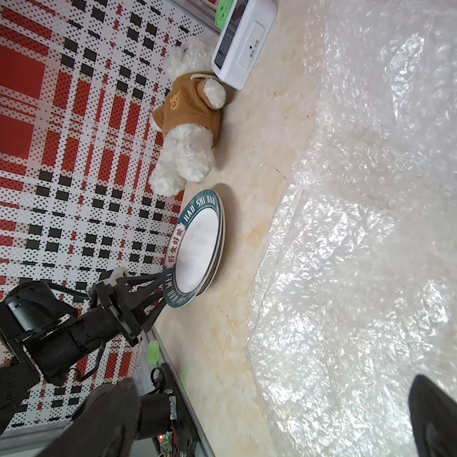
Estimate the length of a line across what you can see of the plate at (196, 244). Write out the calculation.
Physical span ≈ 20.4 cm
Edges: (181, 306), (208, 189)
Span in the image = √((208 - 181)² + (306 - 189)²) = 120 px
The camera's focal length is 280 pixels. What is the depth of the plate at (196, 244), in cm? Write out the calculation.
Depth = focal length × physical span / span in the image = 280 × 20.4 / 120 = 47.6 cm
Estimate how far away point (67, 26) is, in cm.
56.3
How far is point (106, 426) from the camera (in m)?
0.080
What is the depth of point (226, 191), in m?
0.483
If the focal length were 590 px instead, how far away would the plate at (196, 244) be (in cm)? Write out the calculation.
Depth = focal length × physical span / span in the image = 590 × 20.4 / 120 = 100.3 cm
